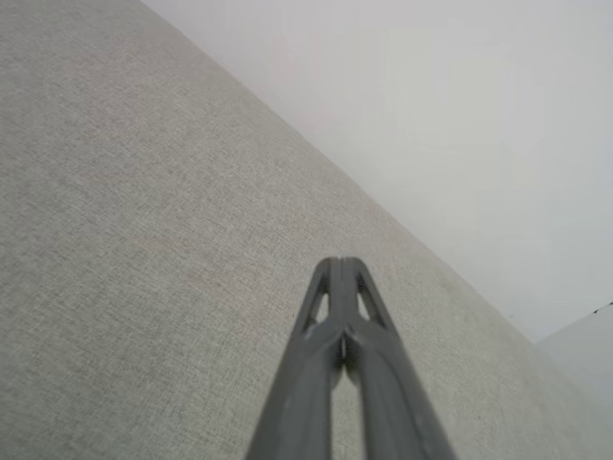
Weighing the surface at (415, 65) against the surface at (79, 211) for camera distance, the nearer is the surface at (79, 211).
The surface at (246, 297) appears at a camera distance of 25.0 cm.
Straight-line distance, the surface at (79, 211) to the surface at (246, 297): 10.2 cm.
In this image, the depth of the surface at (18, 375) is roughly 16.5 cm.
The 3D distance between the surface at (18, 375) and the surface at (30, 348) comes to 1.1 cm.
A straight line from the surface at (415, 65) to the surface at (320, 215) would be 35.4 cm long.
Of the surface at (115, 128) and the surface at (30, 348), the one sitting further away is the surface at (115, 128).
